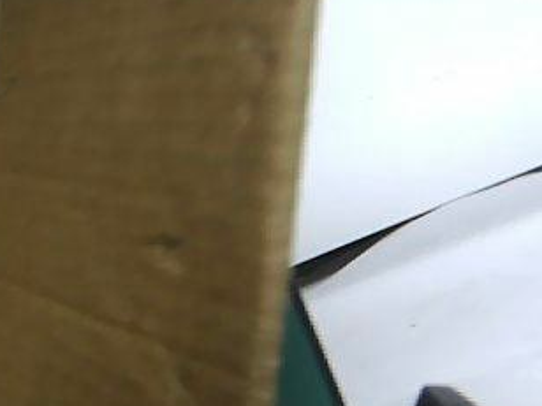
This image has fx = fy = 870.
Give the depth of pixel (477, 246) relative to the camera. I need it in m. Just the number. 0.393
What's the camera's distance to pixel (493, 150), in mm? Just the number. 423
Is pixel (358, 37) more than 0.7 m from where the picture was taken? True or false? False.
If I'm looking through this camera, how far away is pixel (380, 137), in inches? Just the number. 16.4
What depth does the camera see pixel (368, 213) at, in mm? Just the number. 415
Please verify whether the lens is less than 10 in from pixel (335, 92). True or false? False.
